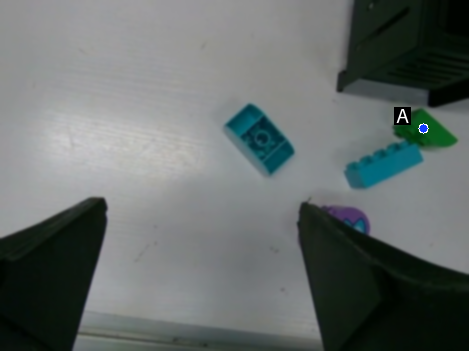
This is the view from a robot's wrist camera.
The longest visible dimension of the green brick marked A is 4.5 centimetres.
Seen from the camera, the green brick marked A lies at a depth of 33.3 centimetres.
